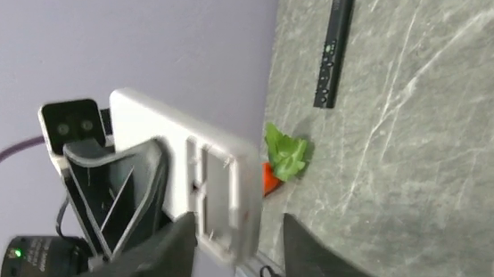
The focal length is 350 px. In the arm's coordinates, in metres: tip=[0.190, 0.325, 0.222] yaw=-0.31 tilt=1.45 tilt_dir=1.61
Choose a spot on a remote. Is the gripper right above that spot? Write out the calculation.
Remote: at (342, 4)
Going straight down, the gripper lands at: (238, 220)
Gap right in the picture ~ -0.161 m (measured in the arm's xy plane; from this camera angle, the point appears right of the landing spot)
Gap up in the picture ~ 0.333 m
Picture right, in the arm's axes = (cos(yaw), sin(yaw)) = (cos(-0.31), sin(-0.31)) = (0.952, -0.305)
Picture up, in the arm's axes = (-sin(yaw), cos(yaw)) = (0.305, 0.952)
Move = gap right * picture right + gap up * picture up = -0.161 * (0.952, -0.305) + 0.333 * (0.305, 0.952) = (-0.052, 0.366) m
New position = tip + move = (0.190, 0.325) + (-0.052, 0.366) = (0.138, 0.691) m
Distance to move = sqrt((-0.052)**2 + 0.366**2) = 0.370 m
Lined up (within 0.02 m)? 0.370 >= 0.02, so no
